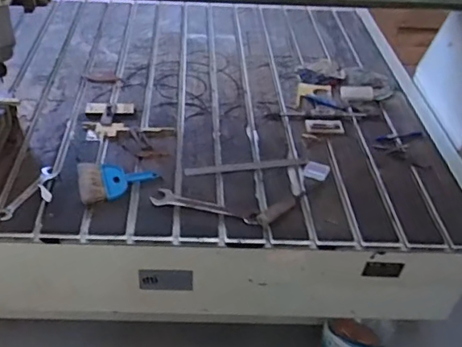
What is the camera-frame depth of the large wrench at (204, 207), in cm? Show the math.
Edges: (151, 203), (258, 224)
Physical size across the view ≈ 24.7 cm
Size in pixels = √((258 - 151)² + (224 - 203)²) = 109 px
Focal length ≈ 510 px
Distance from the camera = focal length × physical size / size in pixels = 510 × 24.7 / 109 = 115.6 cm
